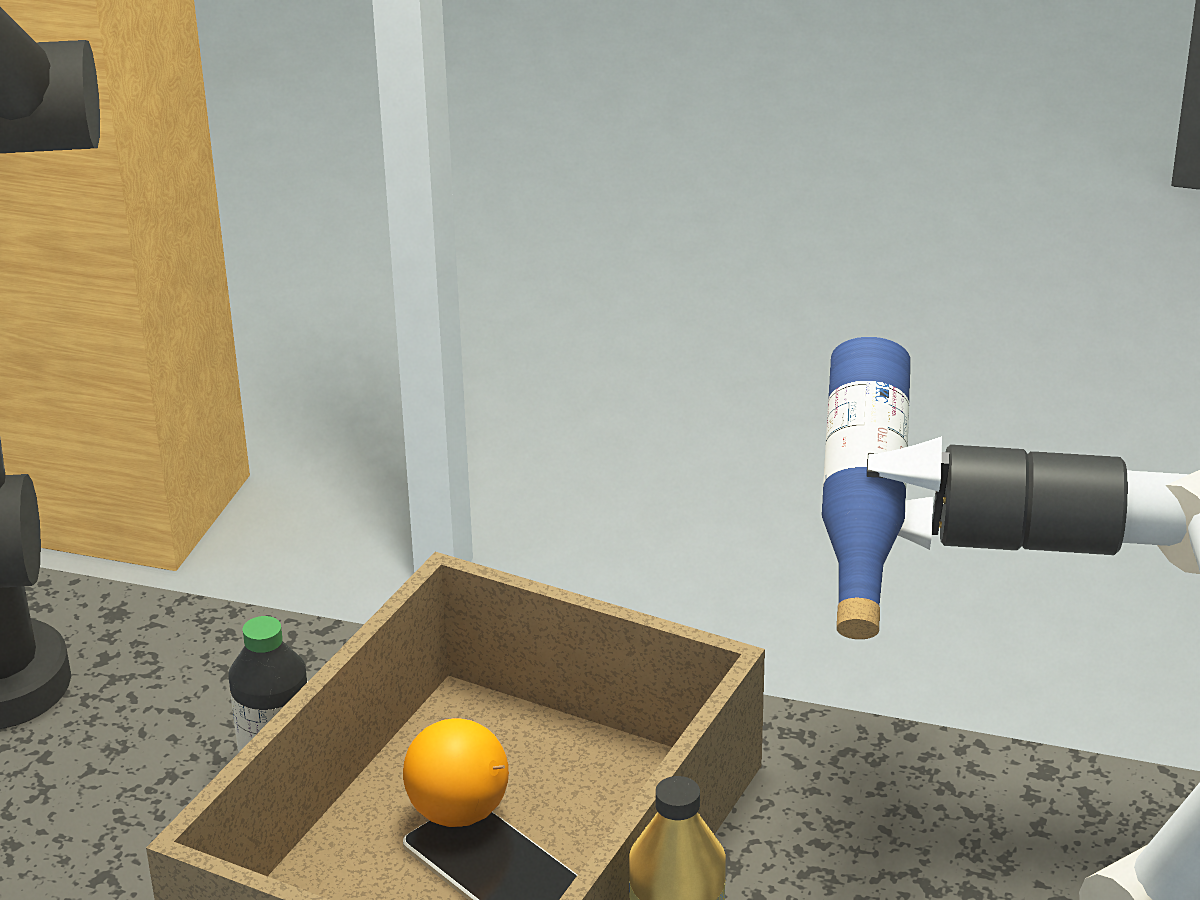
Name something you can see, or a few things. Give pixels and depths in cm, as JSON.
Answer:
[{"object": "phone", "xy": [489, 861], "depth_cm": 176.9}]

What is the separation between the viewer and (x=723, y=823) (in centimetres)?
181.8

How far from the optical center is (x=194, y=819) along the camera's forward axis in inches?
65.10

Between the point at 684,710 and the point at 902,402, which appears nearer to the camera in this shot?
the point at 902,402

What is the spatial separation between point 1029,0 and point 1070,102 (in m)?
0.551

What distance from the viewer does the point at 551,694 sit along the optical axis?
192.7cm

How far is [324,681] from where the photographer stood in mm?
1784

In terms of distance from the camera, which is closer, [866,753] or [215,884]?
[215,884]

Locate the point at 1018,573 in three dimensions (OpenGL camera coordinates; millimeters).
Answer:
(613, -181, -3384)

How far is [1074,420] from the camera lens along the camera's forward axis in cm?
373.1

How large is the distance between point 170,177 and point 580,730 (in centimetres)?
154.5

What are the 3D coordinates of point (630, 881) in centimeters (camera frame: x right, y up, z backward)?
(2.1, -29.7, -159.1)

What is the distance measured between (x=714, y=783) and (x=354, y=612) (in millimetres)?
1614

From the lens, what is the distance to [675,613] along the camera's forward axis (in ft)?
10.877

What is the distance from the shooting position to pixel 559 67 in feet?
16.218

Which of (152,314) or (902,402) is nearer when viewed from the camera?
(902,402)

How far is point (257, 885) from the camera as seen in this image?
1596 millimetres

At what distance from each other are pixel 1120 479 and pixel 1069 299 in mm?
2488
